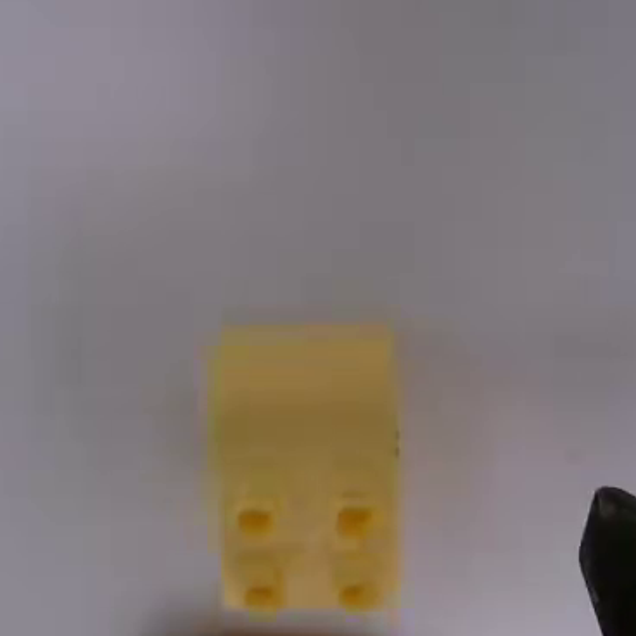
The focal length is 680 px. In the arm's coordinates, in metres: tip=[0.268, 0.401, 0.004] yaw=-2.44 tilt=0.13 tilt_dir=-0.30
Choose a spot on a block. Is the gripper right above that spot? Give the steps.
Block: pixel (301, 396)
Where the gripper would land: (263, 463)
Offset right in the image ≈ 0.006 m
Offset up in the image ≈ 0.010 m
Image right, in the arm's axes = (cos(yaw), sin(yaw)) = (cos(-2.44), sin(-2.44)) = (-0.764, -0.645)
Image up, in the arm's axes = (-sin(yaw), cos(yaw)) = (0.645, -0.764)
Move = offset right · image right + offset up · image up = 0.006 · (-0.764, -0.645) + 0.010 · (0.645, -0.764) = (0.002, -0.012) m
Goal = tip + move = (0.268, 0.401) + (0.002, -0.012) = (0.270, 0.389) m
Length of the move = √(0.002² + (-0.012)²) = 0.012 m
Lined up (within 0.02 m)? 0.012 < 0.02, so yes
